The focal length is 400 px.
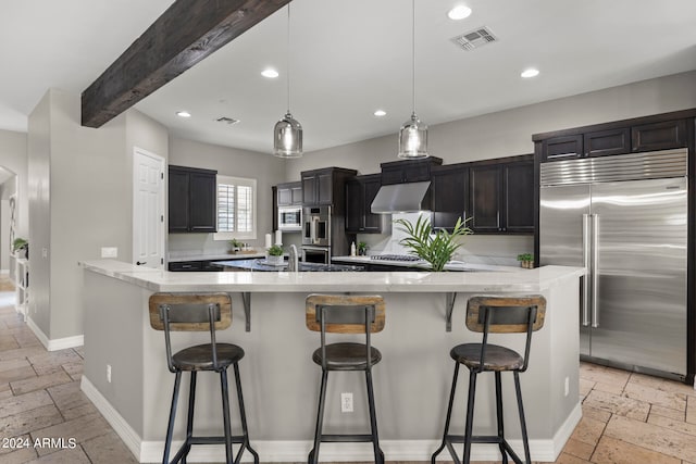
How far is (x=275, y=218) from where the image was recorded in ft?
26.9

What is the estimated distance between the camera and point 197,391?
2342 millimetres

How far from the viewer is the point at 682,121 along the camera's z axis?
3486mm

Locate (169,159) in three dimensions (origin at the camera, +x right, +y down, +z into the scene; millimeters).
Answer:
(-3015, -1228, 6734)

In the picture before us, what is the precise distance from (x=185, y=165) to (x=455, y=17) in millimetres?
5439

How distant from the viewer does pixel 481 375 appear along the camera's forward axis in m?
2.36

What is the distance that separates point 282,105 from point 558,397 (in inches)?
164

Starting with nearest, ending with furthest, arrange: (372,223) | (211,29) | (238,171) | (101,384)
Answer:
(211,29), (101,384), (372,223), (238,171)

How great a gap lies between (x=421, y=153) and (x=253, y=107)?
2868mm

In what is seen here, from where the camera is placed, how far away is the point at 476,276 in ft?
7.84

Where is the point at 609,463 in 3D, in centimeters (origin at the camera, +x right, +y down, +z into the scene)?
(151, 134, 231)

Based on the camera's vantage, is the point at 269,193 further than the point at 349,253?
Yes

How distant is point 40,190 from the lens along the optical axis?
4.69 meters

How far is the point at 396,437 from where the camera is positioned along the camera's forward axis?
7.71 ft

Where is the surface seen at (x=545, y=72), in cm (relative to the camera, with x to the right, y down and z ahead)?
(193, -156, 390)

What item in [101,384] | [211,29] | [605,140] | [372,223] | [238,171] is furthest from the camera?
[238,171]

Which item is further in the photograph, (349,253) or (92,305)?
(349,253)

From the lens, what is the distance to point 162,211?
19.1 feet

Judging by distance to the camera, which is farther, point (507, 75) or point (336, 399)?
point (507, 75)

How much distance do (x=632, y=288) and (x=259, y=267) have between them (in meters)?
4.13

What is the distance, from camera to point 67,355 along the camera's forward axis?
4207 millimetres

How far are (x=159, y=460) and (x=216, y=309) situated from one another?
110cm

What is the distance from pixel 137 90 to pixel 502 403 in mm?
3616
